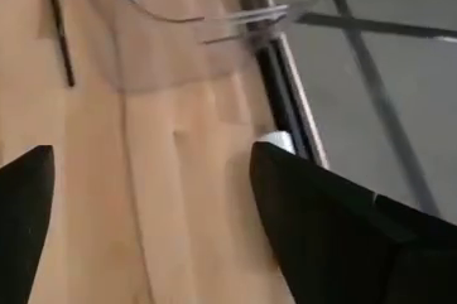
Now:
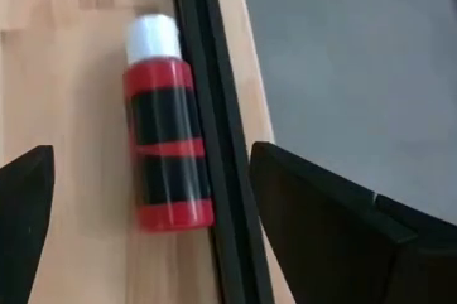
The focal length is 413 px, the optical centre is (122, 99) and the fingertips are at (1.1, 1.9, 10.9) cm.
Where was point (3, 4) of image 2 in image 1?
[172, 114]
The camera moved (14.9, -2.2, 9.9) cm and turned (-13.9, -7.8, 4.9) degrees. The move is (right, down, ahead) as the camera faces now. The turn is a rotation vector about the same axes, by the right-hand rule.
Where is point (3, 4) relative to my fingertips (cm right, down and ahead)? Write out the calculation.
In image 1: (172, 114)
Lens distortion: small
Corrected for the turn = (172, 114) rotated by (13.9, 7.8, -4.9) degrees = (229, 4)
Disparity in x = 229 - 3 = 226 px
Pixels from centre = 229 - 122 = 107 px
Depth = (focal length · move right - pixels from centre · move ahead) / disparity = (413 · 14.9 - 107 · 9.9) / 226 = (6153.7 - 1059.3) / 226 = 5094.4 / 226 = 22.5 cm
Right of the camera = (x - centre x) · depth / focal length = (3 - 122) · 22.5 / 413 = -6.5 cm
Down from the camera = (y - centre y) · depth / focal length = (4 - 99) · 22.5 / 413 = -5.2 cm
Offset = (right, down, depth) - fingertips = (-6.5, -5.2, 22.5) - (1.1, 1.9, 10.9) = (-7.6, -7.1, 11.6) cm
Between the fingers? no
